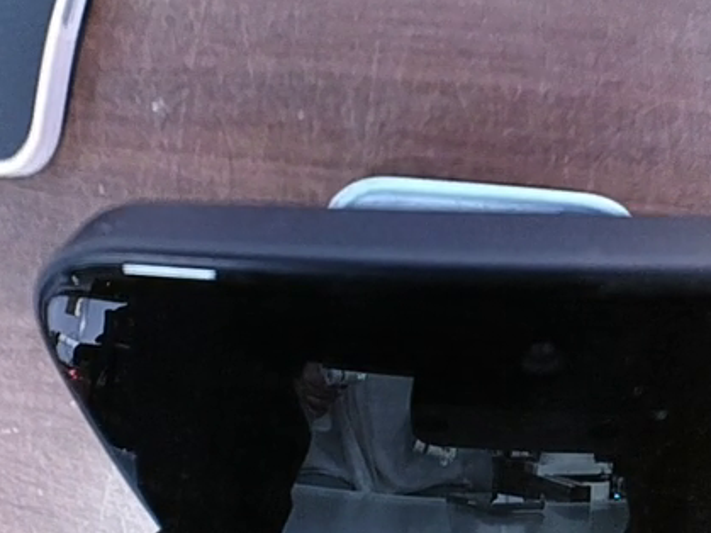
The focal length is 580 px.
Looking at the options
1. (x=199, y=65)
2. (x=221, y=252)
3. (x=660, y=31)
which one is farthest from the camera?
(x=199, y=65)

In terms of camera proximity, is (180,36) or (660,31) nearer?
(660,31)

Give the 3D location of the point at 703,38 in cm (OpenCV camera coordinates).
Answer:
(9.2, -6.0, 12.5)

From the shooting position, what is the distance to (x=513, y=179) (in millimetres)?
135

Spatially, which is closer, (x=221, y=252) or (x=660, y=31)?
(x=221, y=252)

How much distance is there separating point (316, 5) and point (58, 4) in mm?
78

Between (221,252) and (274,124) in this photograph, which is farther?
(274,124)

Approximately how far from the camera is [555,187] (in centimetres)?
13.3

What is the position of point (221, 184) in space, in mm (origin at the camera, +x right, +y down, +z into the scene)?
(-35, -21, 147)

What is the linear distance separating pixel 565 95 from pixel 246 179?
0.084 meters

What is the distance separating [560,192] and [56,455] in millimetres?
165

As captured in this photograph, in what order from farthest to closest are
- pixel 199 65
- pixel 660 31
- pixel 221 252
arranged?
pixel 199 65 > pixel 660 31 > pixel 221 252

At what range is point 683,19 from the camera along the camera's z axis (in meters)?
0.126

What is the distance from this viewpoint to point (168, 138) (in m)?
0.150

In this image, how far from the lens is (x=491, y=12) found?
0.443 ft

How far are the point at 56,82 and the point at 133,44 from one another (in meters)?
0.025

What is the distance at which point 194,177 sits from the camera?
0.148m

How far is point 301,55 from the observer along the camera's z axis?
0.470ft

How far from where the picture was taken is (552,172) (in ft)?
0.437

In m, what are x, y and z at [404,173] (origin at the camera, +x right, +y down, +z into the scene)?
(0.012, -0.023, 0.139)

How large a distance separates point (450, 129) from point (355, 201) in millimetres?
29

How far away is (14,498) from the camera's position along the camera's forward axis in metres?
0.162
